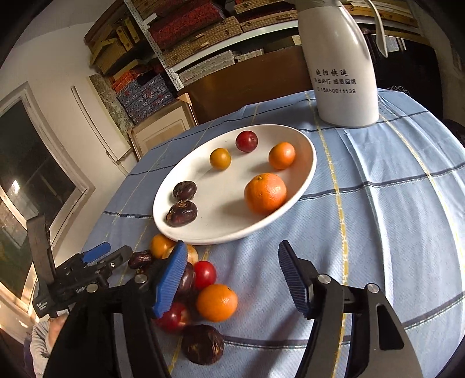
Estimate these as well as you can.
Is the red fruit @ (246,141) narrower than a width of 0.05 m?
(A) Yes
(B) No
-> (A)
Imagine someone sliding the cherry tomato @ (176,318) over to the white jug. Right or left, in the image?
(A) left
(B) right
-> (B)
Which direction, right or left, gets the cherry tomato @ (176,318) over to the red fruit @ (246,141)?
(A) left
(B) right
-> (B)
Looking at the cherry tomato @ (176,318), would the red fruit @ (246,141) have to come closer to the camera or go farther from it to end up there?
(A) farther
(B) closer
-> (B)
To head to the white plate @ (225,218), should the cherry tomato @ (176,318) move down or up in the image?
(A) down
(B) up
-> (B)
